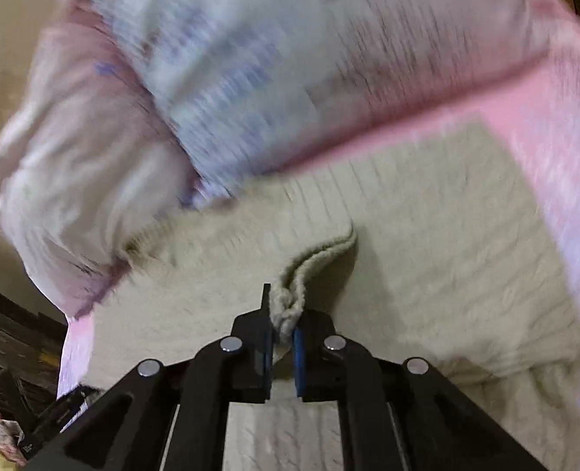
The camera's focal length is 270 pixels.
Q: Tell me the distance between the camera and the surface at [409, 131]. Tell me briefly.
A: Somewhere near 17.8 centimetres.
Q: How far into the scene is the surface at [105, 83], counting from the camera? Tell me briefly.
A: Close to 19.3 centimetres.
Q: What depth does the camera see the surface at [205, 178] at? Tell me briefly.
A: Somewhere near 25.4 centimetres.
